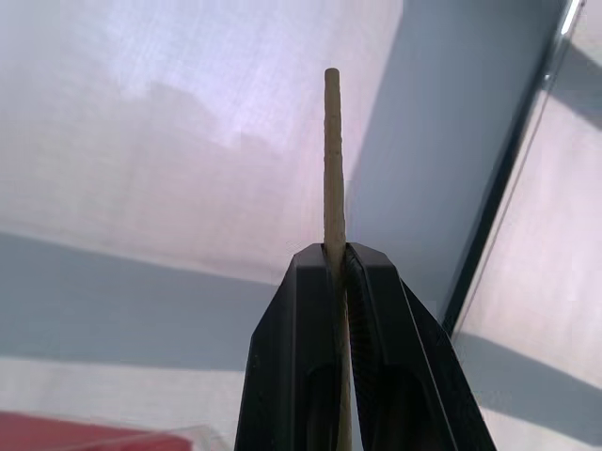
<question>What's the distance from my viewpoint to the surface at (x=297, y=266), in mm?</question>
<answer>77 millimetres.</answer>
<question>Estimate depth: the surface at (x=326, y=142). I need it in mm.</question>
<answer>103 millimetres.</answer>
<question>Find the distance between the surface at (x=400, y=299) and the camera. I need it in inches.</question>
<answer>2.7 inches.</answer>
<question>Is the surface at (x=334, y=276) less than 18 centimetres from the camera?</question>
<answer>Yep.</answer>
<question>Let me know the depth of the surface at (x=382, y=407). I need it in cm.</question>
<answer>6.2 centimetres.</answer>
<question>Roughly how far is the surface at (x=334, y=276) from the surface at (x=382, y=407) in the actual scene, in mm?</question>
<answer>33 millimetres.</answer>
